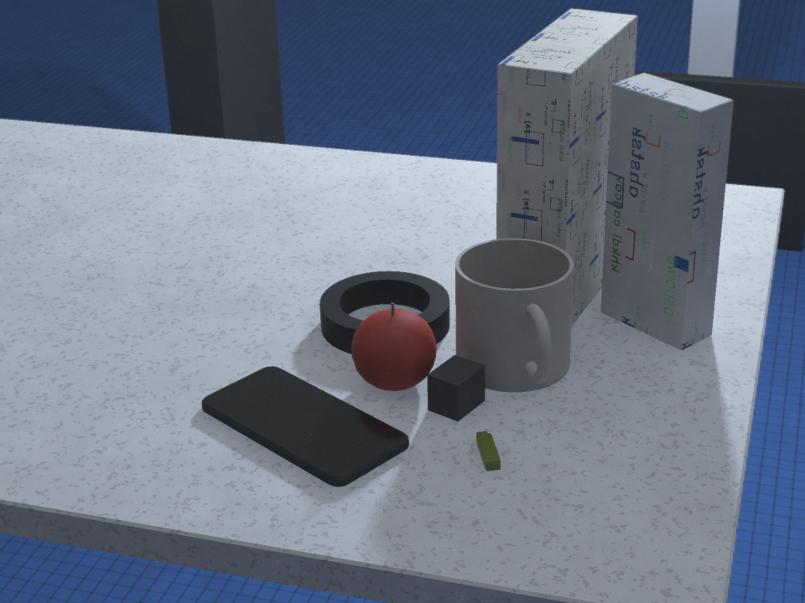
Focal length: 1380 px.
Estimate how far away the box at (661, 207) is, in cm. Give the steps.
True span ≈ 20.7 cm
Endpoints: (650, 335), (673, 82)
Span in the image = √((673 - 650)² + (335 - 82)²) = 254 px
Distance = focal length · true span / span in the image = 1380 · 20.7 / 254 = 112.5 cm
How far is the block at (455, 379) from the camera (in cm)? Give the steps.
True span ≈ 5.1 cm
Endpoints: (454, 419), (456, 355)
Span in the image = √((456 - 454)² + (419 - 355)²) = 64 px
Distance = focal length · true span / span in the image = 1380 · 5.1 / 64 = 110.0 cm
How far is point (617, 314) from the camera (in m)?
1.149
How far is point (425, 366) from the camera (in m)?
1.040
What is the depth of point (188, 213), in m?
1.367
